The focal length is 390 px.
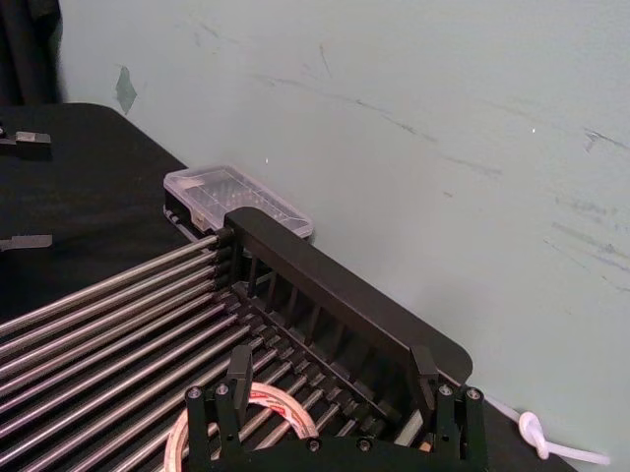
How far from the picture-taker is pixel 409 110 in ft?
0.990

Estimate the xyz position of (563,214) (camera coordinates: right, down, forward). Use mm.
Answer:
(162, -18, 252)

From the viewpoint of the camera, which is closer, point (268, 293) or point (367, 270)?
point (268, 293)

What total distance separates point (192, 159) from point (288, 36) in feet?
0.829

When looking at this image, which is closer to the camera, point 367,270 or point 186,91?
point 367,270

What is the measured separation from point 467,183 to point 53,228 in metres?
0.394

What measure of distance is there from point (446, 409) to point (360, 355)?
12.4 cm

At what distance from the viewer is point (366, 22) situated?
0.303 metres

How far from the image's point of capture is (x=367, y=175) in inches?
13.79

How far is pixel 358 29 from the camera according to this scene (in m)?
0.309

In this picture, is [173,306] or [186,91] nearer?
[173,306]

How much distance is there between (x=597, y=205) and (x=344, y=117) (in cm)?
20.5

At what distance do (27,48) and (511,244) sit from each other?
0.896 meters

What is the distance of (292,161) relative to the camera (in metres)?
0.411

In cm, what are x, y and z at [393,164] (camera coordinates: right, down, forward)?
(6.4, -6.5, 32.8)

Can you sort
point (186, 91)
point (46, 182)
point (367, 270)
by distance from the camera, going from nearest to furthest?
point (367, 270)
point (46, 182)
point (186, 91)

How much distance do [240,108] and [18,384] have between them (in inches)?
12.99

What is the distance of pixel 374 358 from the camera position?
26.8cm

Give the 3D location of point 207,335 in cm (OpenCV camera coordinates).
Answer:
(-8.7, 7.4, 30.6)

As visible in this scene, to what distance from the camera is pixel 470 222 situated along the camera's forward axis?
0.298 meters

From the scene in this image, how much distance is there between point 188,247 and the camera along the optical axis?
28.9cm

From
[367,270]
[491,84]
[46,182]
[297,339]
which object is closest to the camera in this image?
[491,84]

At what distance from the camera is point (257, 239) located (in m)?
0.299
